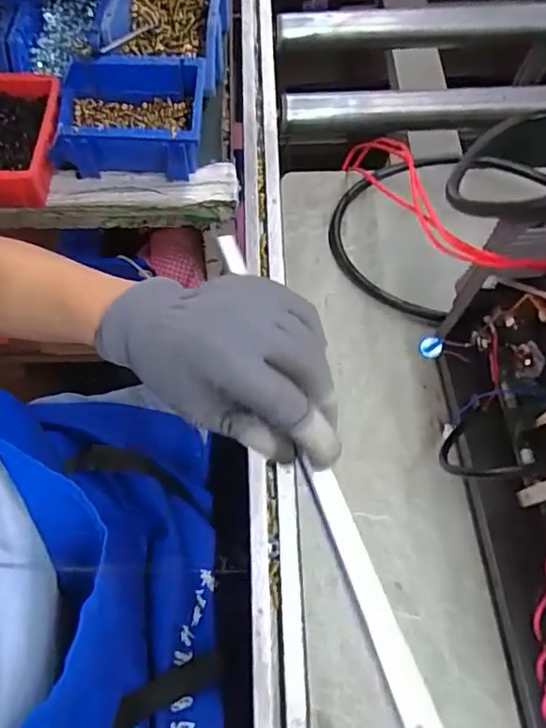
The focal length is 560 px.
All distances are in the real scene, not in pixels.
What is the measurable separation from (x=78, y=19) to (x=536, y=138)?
53.9cm

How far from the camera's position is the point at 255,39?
2.368 feet

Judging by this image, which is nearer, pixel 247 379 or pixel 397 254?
pixel 247 379

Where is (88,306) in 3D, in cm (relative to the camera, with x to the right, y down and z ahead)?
(-12.1, -3.8, 35.2)

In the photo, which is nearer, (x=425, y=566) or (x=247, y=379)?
(x=247, y=379)

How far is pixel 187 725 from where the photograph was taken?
0.486 m

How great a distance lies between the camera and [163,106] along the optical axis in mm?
577

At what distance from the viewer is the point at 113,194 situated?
0.564 m

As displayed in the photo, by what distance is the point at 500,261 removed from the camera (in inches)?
16.27

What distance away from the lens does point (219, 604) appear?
0.575m

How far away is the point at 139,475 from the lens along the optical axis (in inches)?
21.29

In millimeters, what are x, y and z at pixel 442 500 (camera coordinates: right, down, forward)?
(142, 116, 502)

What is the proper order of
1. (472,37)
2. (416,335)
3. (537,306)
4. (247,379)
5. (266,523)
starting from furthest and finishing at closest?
(472,37) → (416,335) → (266,523) → (537,306) → (247,379)

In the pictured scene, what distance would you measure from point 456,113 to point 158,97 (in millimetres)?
372

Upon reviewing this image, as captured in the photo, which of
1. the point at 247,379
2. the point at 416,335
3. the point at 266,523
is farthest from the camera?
the point at 416,335

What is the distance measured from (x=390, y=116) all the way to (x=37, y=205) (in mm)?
443

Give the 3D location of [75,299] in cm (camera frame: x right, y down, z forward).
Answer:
(-13.0, -4.2, 35.2)

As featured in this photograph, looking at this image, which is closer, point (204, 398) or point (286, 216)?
point (204, 398)

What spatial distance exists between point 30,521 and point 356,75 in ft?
2.535

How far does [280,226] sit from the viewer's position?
0.610 meters

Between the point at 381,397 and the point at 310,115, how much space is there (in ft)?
1.252

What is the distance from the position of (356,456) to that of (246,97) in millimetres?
447

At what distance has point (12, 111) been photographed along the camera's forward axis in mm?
576
